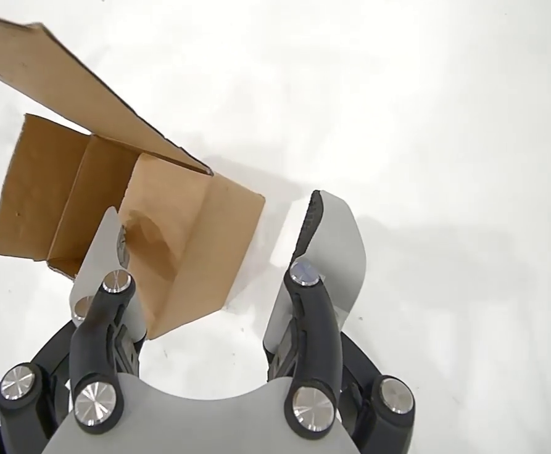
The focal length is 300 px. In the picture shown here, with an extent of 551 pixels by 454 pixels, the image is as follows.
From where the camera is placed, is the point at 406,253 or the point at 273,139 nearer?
the point at 406,253

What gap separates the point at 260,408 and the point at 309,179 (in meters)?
0.139

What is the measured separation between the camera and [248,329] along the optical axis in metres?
0.189

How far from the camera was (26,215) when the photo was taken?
121mm

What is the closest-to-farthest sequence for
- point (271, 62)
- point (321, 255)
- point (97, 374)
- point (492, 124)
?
1. point (97, 374)
2. point (321, 255)
3. point (492, 124)
4. point (271, 62)

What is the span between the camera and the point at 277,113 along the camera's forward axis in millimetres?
189

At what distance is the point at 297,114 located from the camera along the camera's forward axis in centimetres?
18.6

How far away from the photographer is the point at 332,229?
9.2 centimetres

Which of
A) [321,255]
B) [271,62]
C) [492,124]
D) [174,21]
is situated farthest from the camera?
[174,21]

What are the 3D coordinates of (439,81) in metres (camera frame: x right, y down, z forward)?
(0.089, -0.079, 0.164)

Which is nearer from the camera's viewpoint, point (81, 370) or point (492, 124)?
point (81, 370)

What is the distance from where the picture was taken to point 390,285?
16.8 cm

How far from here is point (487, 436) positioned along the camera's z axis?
0.502 ft

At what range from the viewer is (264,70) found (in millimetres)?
193

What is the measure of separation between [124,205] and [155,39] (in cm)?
18.4

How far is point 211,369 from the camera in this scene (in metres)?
0.195

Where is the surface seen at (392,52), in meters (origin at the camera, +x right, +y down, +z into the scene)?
(0.068, -0.101, 0.171)

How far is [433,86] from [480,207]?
0.225 ft

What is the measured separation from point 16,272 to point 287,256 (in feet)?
0.926

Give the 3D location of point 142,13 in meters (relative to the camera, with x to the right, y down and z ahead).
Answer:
(-0.118, -0.193, 0.227)

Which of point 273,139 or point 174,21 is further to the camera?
point 174,21

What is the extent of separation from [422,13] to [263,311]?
199 mm

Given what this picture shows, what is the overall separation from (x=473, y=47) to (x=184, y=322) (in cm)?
21.0
